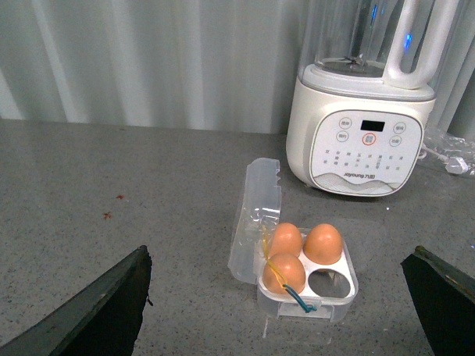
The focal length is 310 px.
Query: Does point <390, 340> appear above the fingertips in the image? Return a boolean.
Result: false
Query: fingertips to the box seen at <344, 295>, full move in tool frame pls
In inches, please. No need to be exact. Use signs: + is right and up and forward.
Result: (3, -7, 5)
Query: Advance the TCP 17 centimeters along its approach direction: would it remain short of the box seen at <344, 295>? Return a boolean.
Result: false
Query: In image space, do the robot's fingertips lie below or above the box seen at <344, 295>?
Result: above
